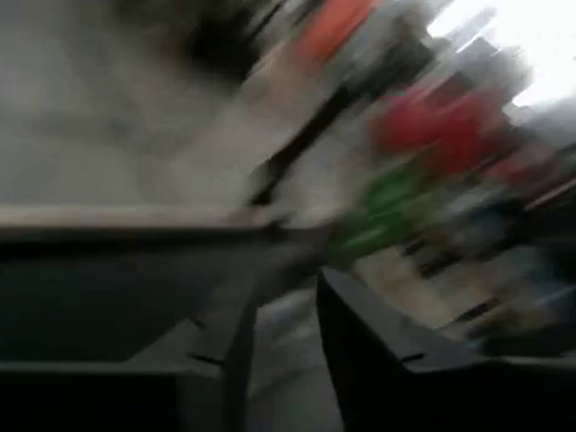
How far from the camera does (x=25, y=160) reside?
1468 mm

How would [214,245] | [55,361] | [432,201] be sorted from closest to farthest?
[55,361], [214,245], [432,201]

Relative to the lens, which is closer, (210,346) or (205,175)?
(210,346)

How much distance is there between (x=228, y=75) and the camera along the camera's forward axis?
136.22 inches

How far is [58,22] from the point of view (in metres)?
2.263

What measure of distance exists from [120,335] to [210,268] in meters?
0.149

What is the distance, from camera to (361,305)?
8.2 cm

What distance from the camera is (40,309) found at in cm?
30.8

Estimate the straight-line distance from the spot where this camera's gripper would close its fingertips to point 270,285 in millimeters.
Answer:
420

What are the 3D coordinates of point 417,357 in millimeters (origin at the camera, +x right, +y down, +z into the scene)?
(20, 22, 62)

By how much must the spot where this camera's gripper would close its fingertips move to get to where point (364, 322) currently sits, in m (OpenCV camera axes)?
(0.014, 0.000, -0.035)

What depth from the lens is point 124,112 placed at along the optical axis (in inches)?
82.47

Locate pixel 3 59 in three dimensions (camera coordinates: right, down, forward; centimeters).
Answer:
(-137.7, -75.8, 175.4)

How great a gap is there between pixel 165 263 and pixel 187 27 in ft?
11.746

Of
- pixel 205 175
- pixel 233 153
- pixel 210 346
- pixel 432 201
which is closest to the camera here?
pixel 210 346

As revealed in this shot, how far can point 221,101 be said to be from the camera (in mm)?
2988

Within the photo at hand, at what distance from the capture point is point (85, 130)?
1.808 meters

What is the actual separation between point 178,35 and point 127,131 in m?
1.752

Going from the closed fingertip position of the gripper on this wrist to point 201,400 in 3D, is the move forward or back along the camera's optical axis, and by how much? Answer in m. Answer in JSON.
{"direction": "back", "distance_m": 0.070}

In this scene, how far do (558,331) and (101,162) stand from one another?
5.714 ft

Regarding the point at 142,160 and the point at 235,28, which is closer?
the point at 142,160

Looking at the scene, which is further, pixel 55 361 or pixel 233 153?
pixel 233 153

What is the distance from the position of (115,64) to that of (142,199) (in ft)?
3.819

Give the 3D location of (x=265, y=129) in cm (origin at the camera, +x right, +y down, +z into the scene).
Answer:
(-18.8, -71.1, 318.7)

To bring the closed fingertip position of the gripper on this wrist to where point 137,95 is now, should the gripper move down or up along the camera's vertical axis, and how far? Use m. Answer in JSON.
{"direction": "up", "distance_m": 0.753}

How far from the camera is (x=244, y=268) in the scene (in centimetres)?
51.2
